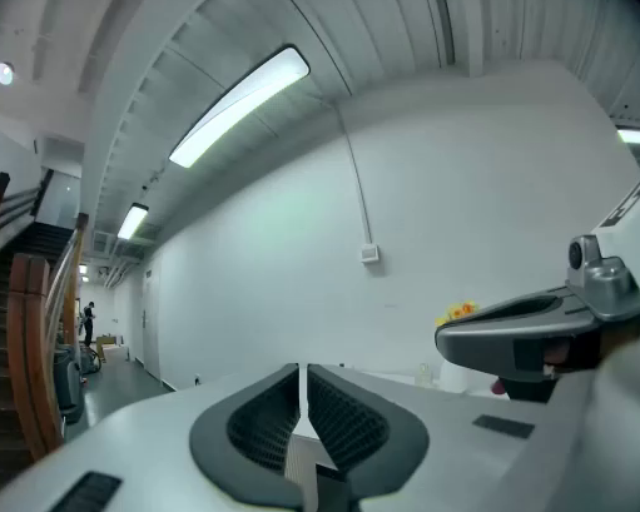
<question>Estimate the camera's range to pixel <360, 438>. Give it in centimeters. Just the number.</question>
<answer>5.2</answer>
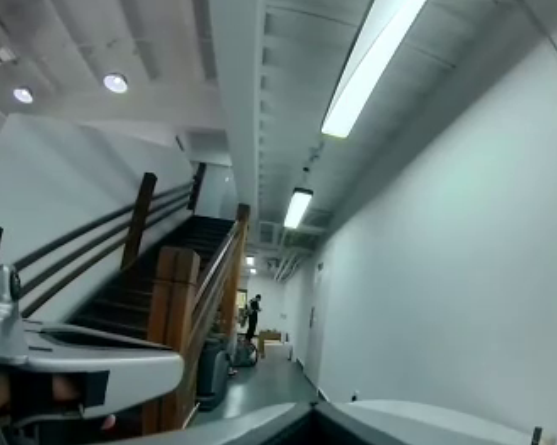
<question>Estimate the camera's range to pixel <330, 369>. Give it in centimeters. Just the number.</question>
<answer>247.7</answer>
